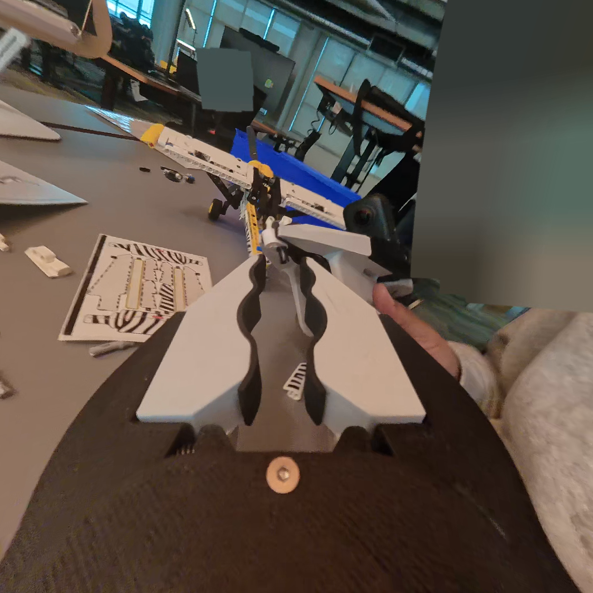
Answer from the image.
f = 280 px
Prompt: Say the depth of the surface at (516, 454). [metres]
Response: 0.184

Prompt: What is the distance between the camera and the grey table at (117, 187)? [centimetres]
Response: 35.6

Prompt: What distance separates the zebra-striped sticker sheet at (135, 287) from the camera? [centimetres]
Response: 22.5

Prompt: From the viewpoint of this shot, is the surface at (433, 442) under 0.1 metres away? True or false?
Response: true

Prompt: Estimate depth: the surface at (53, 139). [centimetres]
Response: 37.4

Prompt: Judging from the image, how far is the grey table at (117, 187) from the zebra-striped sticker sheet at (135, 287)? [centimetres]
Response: 21.7

